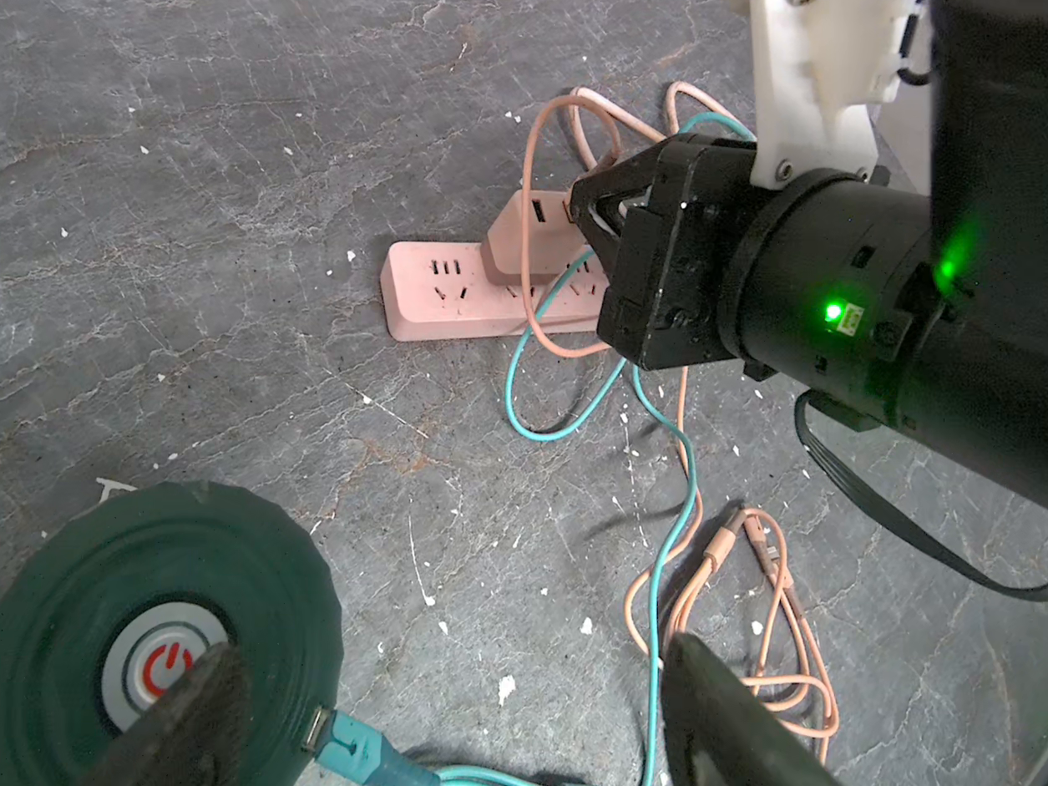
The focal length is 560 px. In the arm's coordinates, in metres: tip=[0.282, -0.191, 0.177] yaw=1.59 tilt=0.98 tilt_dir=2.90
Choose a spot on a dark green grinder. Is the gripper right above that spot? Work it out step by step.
Dark green grinder: at (149, 662)
Where the gripper would land: (312, 667)
Error right in the picture ~ -0.052 m
Error up in the picture ~ 0.002 m
Picture right, in the arm's axes = (cos(yaw), sin(yaw)) = (cos(1.59), sin(1.59)) = (-0.019, 1.000)
Picture up, in the arm's axes = (-sin(yaw), cos(yaw)) = (-1.000, -0.019)
Move = error right * picture right + error up * picture up = -0.052 * (-0.019, 1.000) + 0.002 * (-1.000, -0.019) = (-0.001, -0.052) m
Target = tip + move = (0.282, -0.191) + (-0.001, -0.052) = (0.281, -0.243) m
Length of the move = sqrt((-0.001)**2 + (-0.052)**2) = 0.052 m
Lined up (within 0.02 m)? 0.052 >= 0.02, so no
